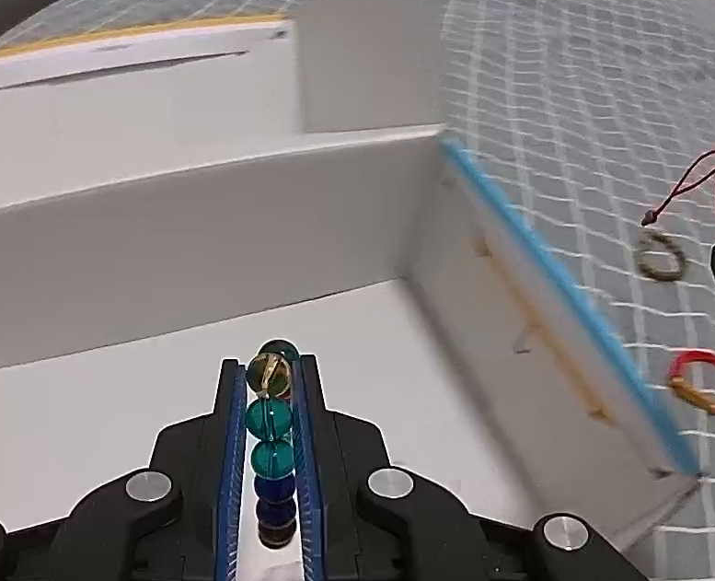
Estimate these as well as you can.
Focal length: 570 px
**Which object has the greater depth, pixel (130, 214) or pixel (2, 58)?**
Pixel (2, 58) is the more distant one.

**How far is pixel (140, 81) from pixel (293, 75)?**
Roughly 143 mm.

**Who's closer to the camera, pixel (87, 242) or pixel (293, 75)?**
The closer one is pixel (87, 242).

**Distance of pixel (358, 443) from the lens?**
About 93 mm.

